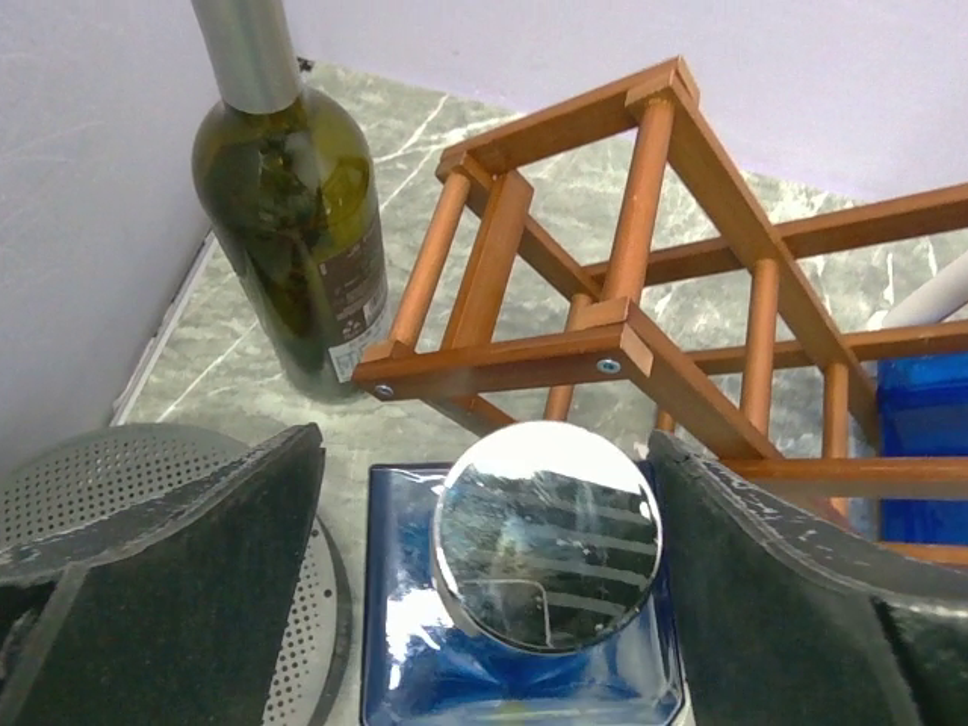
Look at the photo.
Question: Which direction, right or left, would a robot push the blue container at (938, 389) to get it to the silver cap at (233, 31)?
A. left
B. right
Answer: A

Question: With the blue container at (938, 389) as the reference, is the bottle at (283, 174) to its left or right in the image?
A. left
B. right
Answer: A

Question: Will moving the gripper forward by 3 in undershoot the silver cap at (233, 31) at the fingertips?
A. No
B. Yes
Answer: B

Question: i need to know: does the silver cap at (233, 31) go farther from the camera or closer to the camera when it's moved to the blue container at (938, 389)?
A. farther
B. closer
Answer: A

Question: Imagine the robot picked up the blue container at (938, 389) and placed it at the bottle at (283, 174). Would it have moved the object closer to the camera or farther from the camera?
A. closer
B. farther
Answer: A

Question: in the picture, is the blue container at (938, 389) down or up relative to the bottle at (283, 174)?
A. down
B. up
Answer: A

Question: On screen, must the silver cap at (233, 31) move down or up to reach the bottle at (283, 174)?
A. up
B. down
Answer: B

